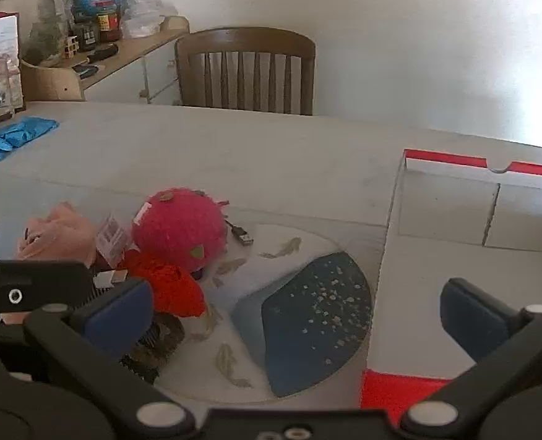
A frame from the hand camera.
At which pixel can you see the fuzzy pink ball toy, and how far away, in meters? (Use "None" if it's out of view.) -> (179,228), 0.396 metres
